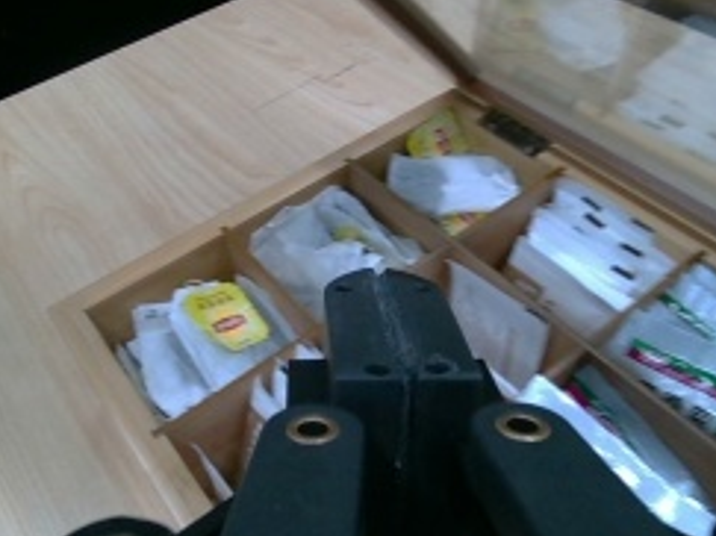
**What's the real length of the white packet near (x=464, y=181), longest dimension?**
Looks like 59 millimeters.

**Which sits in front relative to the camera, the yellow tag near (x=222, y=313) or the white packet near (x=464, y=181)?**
The yellow tag is nearer.

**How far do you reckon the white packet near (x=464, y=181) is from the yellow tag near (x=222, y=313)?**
Approximately 133 millimeters.

